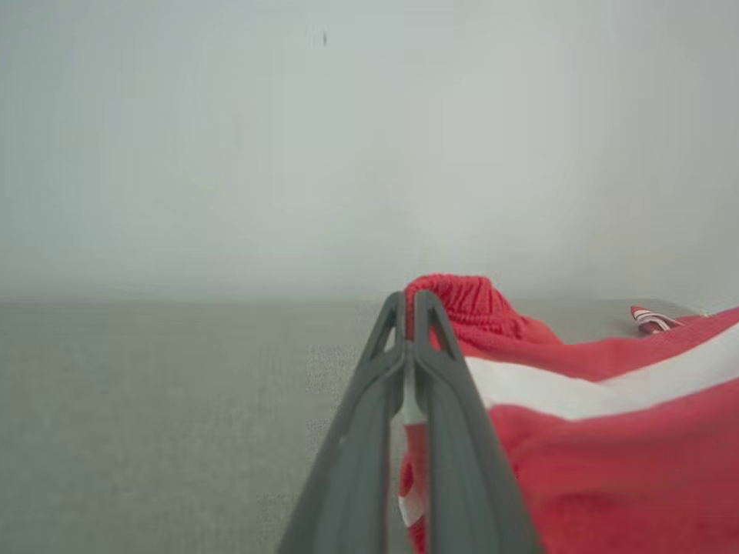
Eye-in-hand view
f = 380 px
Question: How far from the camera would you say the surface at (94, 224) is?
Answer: 17.8 inches

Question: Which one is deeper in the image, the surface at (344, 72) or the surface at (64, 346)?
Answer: The surface at (344, 72)

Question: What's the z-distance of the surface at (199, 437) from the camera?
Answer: 9.5 inches

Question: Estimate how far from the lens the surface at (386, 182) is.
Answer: 20.4 inches

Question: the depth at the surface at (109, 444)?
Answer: 9.0 inches

